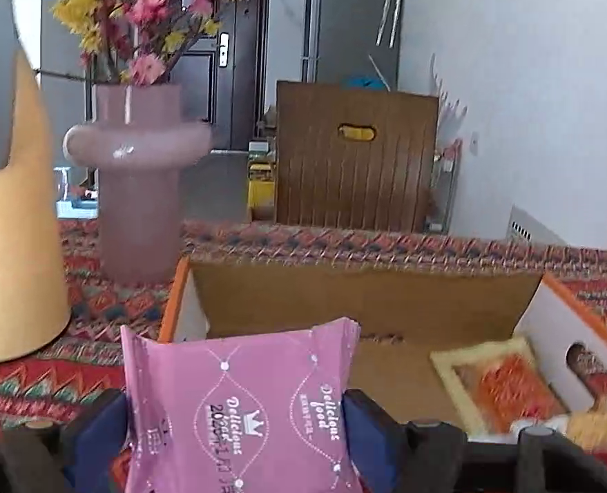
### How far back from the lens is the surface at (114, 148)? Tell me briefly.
44.5 cm.

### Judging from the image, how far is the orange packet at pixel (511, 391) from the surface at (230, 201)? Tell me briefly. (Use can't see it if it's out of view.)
Roughly 302.8 cm.

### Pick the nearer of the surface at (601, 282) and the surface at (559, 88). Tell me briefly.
The surface at (601, 282), it seems.

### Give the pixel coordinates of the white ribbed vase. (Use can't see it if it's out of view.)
can't see it

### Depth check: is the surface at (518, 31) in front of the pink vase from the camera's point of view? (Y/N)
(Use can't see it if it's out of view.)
N

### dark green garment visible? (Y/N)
N

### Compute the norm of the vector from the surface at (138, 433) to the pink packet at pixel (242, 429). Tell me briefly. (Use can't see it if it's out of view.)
Around 2.8 cm.

